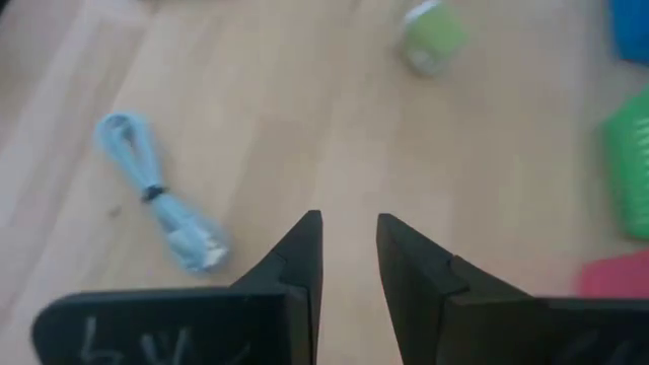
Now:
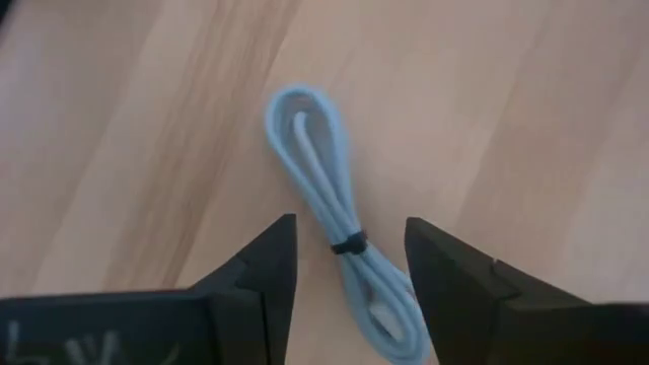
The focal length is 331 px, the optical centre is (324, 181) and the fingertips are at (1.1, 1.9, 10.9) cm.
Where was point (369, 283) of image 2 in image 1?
[164, 218]
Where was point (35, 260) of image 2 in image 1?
out of view
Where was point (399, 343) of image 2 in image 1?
[186, 255]
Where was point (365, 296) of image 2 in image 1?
[164, 229]
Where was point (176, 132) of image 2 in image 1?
[52, 150]
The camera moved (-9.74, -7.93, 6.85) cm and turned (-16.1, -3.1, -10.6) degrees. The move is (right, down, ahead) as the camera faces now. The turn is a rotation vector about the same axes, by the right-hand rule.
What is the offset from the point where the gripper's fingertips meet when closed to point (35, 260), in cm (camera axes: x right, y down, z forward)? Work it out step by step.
Same point in image 1: out of view, so can't triangulate
Depth: about 11.4 cm
Right of the camera: about -10.1 cm
Down from the camera: about 2.8 cm
Offset = (right, down, depth) - fingertips = (-10.1, 2.8, 11.4) - (1.1, 1.9, 10.9) = (-11.2, 0.9, 0.5) cm
Between the fingers? no
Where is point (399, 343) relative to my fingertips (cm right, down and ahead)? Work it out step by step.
Same point in image 1: (186, 255)
Lens distortion: small
Corrected for the turn = (186, 255) rotated by (16.1, 3.1, 10.6) degrees = (206, 137)
Shift in y = 137 - 343 = -206 px
Pixels from centre = 137 - 181 = -44 px
Depth = (focal length * move down - pixels from centre * move ahead) / shift = (331 * (-7.93) - (-44) * 6.85) / (-206) = (-2624.83 - (-301.4)) / (-206) = -2323.43 / (-206) = 11.3 cm
Right of the camera = (x - centre x) * depth / focal length = (399 - 324) * 11.3 / 331 = 2.6 cm
Down from the camera = (y - centre y) * depth / focal length = (343 - 181) * 11.3 / 331 = 5.5 cm
Offset = (right, down, depth) - fingertips = (2.6, 5.5, 11.3) - (1.1, 1.9, 10.9) = (1.5, 3.6, 0.4) cm
Between the fingers? no
